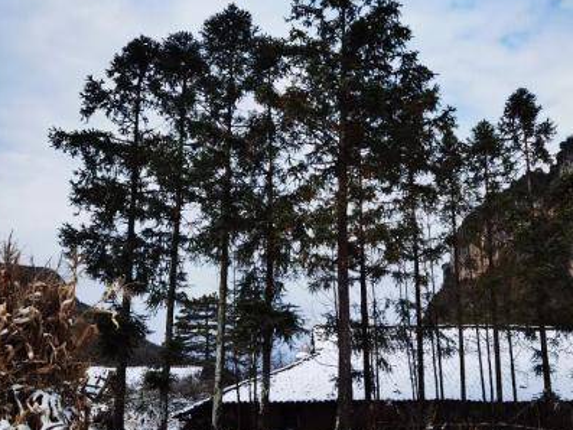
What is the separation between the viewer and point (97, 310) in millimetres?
3037

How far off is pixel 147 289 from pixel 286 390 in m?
10.4

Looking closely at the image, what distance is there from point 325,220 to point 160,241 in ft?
24.1

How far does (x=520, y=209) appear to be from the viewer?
23.3 metres

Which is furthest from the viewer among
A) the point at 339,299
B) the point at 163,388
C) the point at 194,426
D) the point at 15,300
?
the point at 194,426

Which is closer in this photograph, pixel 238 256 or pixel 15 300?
pixel 15 300

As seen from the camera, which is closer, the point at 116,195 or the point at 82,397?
the point at 82,397

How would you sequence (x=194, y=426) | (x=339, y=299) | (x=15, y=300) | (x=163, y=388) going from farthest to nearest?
(x=194, y=426) > (x=163, y=388) > (x=339, y=299) > (x=15, y=300)

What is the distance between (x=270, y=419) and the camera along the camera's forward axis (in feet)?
83.4

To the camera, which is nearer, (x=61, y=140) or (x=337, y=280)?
(x=337, y=280)

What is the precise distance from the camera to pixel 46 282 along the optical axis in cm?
301

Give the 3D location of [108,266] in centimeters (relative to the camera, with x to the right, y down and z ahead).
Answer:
(-615, 180, 1804)

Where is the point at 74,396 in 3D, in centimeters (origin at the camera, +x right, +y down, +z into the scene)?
(-117, 101, 286)

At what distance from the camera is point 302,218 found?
578 inches

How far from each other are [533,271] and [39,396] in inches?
894

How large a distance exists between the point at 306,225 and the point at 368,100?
4003 millimetres

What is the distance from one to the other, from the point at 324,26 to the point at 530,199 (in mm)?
14073

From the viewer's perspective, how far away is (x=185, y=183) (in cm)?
1825

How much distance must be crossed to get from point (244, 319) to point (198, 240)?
10.6ft

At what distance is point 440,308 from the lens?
22.7m

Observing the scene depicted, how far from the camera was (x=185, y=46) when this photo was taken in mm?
21285

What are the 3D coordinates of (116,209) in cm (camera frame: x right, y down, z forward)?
(-613, -17, 1881)

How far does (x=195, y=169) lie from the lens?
17.4 meters
